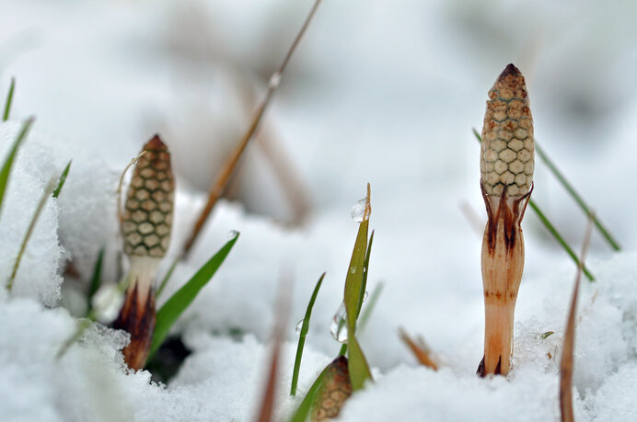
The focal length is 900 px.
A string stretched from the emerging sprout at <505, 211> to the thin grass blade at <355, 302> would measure 35 mm.
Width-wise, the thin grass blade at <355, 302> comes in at 3 mm.
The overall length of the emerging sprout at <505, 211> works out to 62 mm.
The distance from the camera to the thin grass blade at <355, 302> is 182 mm.
